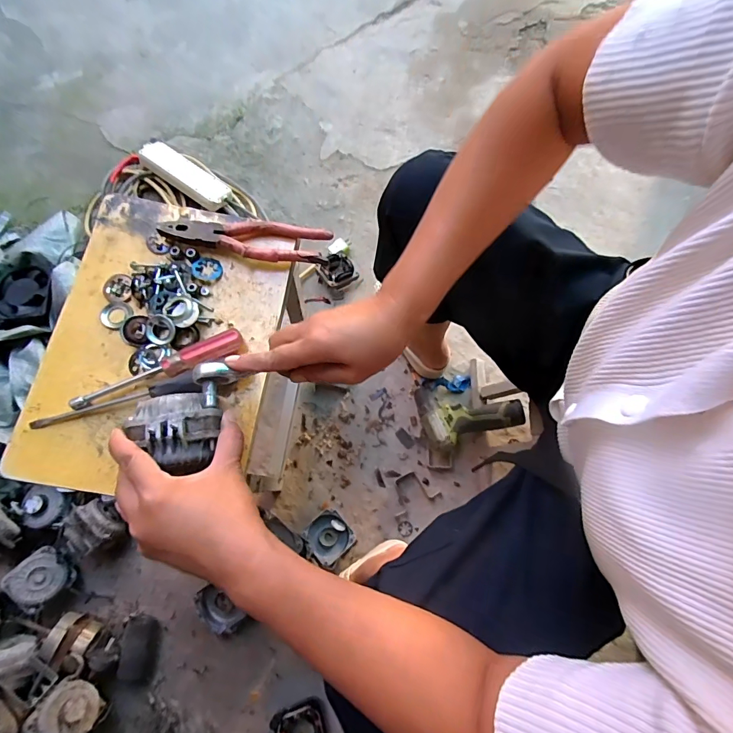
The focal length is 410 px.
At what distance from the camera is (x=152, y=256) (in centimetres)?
47.6

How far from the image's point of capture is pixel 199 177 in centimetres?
97.6

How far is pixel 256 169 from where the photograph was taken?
1049 millimetres

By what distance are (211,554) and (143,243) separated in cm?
36.5

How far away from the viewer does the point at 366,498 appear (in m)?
0.847

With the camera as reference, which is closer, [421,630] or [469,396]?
[421,630]

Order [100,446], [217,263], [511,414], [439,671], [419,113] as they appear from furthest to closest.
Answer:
[419,113] → [511,414] → [217,263] → [100,446] → [439,671]

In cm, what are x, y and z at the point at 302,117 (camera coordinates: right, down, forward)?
(-17.1, -66.4, 110.0)

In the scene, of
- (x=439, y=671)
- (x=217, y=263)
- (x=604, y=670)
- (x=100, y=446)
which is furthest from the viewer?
(x=217, y=263)

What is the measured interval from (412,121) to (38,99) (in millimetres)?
1010

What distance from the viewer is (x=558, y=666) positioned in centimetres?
25.1

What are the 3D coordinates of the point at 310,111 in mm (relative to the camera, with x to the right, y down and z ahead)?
(-152, -685, 1109)

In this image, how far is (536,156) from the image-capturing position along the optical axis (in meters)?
0.320

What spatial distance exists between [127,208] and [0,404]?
53.9 centimetres

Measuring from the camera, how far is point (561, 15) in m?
1.222

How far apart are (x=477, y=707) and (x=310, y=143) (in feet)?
3.812

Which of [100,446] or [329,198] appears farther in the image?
[329,198]

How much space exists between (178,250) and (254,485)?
309mm

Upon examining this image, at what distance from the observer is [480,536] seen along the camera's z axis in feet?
1.399

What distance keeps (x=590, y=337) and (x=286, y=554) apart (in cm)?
27.7

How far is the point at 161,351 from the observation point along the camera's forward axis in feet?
1.466

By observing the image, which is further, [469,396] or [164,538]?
[469,396]

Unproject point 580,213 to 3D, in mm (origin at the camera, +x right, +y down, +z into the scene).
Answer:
(527, -378, 1017)
